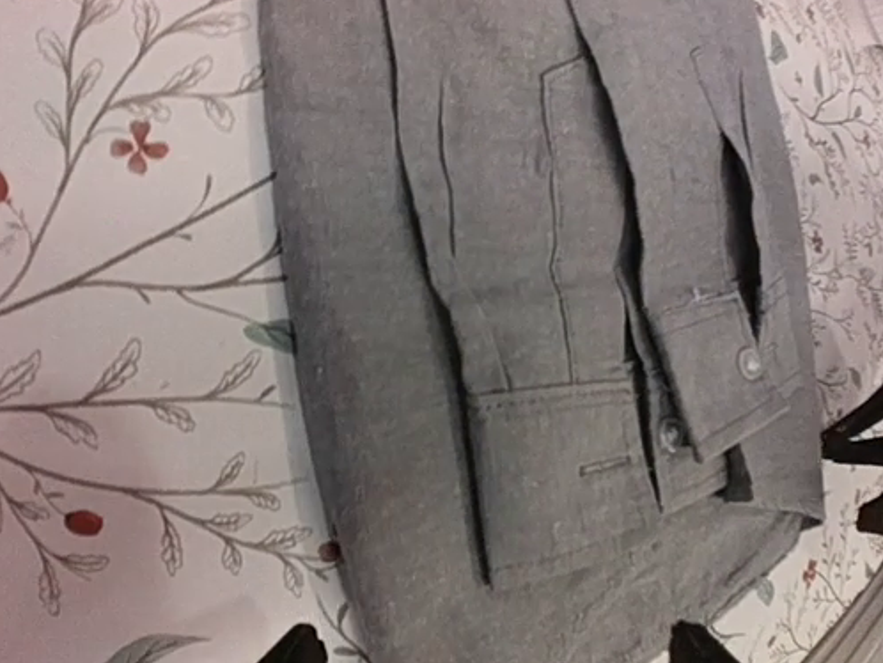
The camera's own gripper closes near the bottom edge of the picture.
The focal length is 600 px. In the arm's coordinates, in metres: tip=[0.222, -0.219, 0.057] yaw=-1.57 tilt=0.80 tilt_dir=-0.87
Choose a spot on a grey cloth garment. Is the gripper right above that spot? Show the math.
Grey cloth garment: at (538, 213)
Where the gripper would land: (367, 576)
Gap right in the picture: about 0.055 m
Gap up in the picture: about 0.094 m
Picture right, in the arm's axes = (cos(yaw), sin(yaw)) = (cos(-1.57), sin(-1.57)) = (0.001, -1.000)
Picture up, in the arm's axes = (-sin(yaw), cos(yaw)) = (1.000, 0.001)
Move = gap right * picture right + gap up * picture up = 0.055 * (0.001, -1.000) + 0.094 * (1.000, 0.001) = (0.094, -0.055) m
New position = tip + move = (0.222, -0.219) + (0.094, -0.055) = (0.316, -0.274) m
Length of the move = sqrt(0.094^2 + (-0.055)^2) = 0.109 m
Lined up (within 0.02 m)? 0.109 >= 0.02, so no
